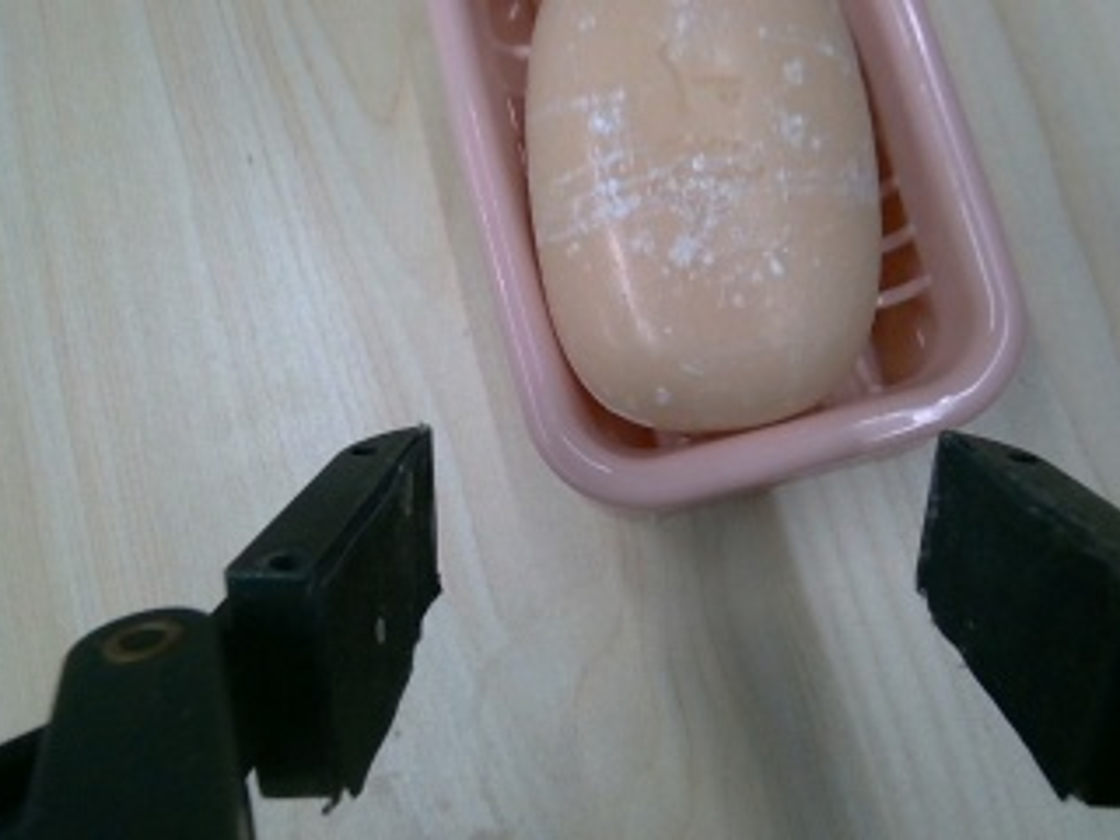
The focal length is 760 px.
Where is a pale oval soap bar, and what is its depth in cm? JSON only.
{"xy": [701, 134], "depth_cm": 11.9}
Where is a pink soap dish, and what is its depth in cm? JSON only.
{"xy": [936, 362], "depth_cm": 13.2}
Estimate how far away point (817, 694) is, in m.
0.151
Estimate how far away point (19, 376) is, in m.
0.175
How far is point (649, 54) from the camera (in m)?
0.122
